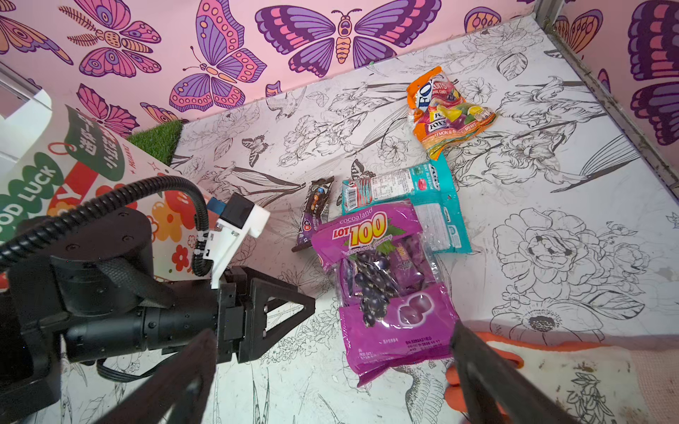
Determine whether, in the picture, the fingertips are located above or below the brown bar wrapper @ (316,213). Below
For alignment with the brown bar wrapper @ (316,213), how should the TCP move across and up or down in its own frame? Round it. Left 3 cm / down 9 cm
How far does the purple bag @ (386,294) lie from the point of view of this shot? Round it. Approximately 25 cm
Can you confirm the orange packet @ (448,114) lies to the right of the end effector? Yes
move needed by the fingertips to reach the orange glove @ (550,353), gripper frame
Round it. Right 20 cm / down 13 cm / forward 8 cm
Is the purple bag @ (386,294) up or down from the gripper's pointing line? Down
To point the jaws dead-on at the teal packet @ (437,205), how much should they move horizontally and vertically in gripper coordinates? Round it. Right 14 cm / down 5 cm
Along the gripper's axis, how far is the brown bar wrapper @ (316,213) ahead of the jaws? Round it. Approximately 28 cm
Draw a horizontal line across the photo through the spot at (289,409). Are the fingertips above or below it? Above
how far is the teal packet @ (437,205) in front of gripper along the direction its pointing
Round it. Approximately 23 cm
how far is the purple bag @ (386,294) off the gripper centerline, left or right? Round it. Right 5 cm
